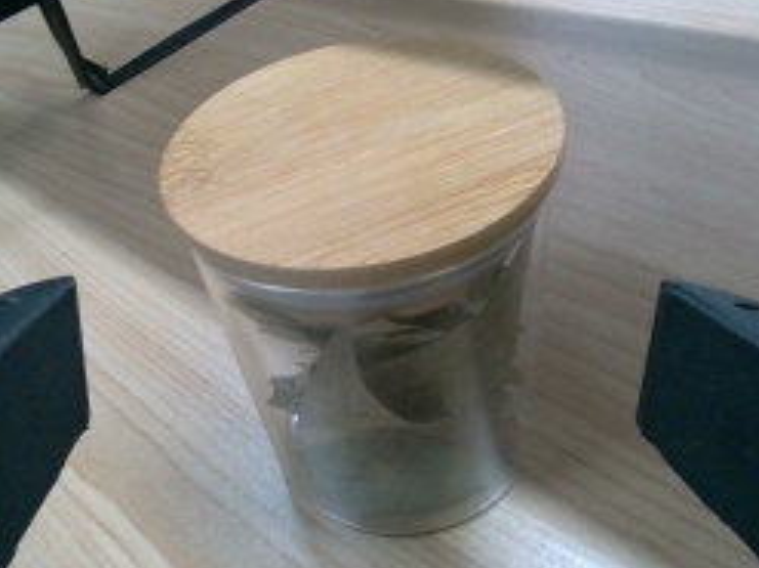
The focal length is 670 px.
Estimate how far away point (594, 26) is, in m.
0.292
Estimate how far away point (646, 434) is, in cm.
9.6
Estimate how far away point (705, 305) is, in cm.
8.4
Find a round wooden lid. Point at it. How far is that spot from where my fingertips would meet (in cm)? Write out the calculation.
Where the fingertips would meet: pixel (355, 311), depth ≈ 11.2 cm
Round wooden lid: pixel (361, 167), depth ≈ 10.4 cm
Ahead = object depth - fingertip depth = 10.4 - 11.2 = -0.8 cm
Right of the fingertips ≈ 0.0 cm
Down from the fingertips ≈ -2.3 cm
Total distance = √(ahead² + right² + down²) = √((-0.8)² + 0.0² + (-2.3)²) = 2.4 cm
